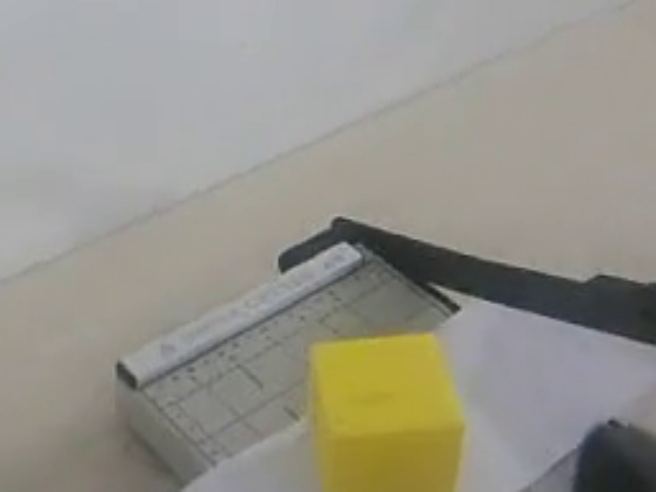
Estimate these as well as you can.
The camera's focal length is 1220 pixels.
est. distance the spot at pixel 103,398 to the spot at pixel 162,383 (millimetres) = 57
est. distance the spot at pixel 39,444 to the spot at pixel 126,42 (millimetres) = 239
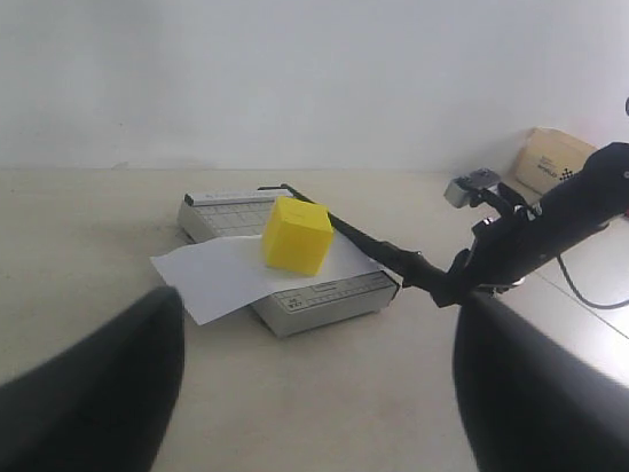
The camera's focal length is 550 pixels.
est. distance the spot at pixel 10,273 to the spot at pixel 626,54 (millimetres) = 1578
est. distance the spot at pixel 13,244 to the spot at pixel 111,160 (millimetres) = 222
